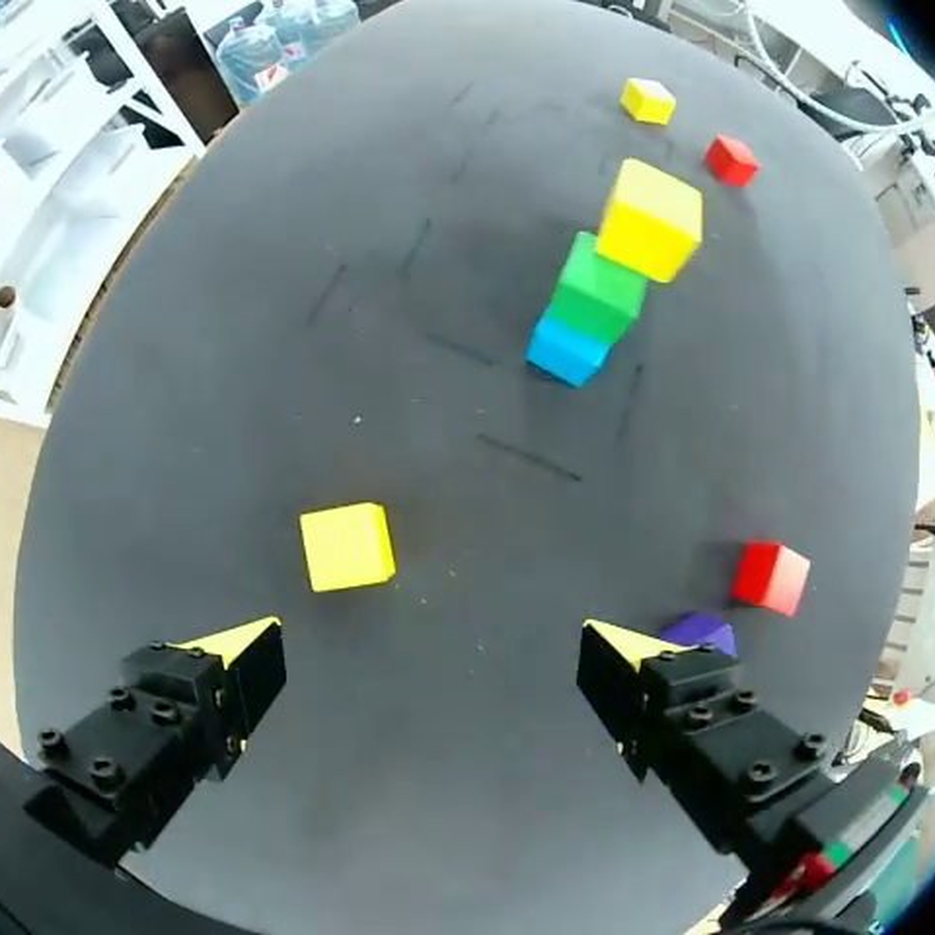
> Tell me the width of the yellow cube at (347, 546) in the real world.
1.3 inches
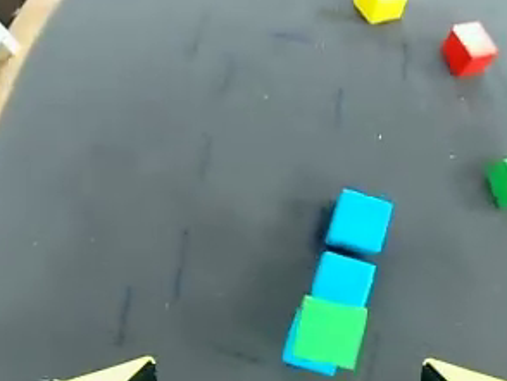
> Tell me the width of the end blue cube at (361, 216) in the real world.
1.2 inches
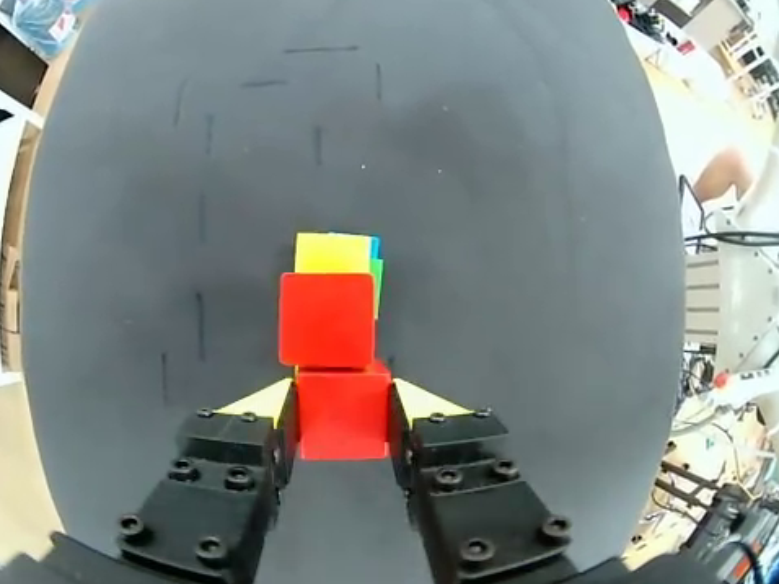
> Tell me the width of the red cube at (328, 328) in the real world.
1.2 inches
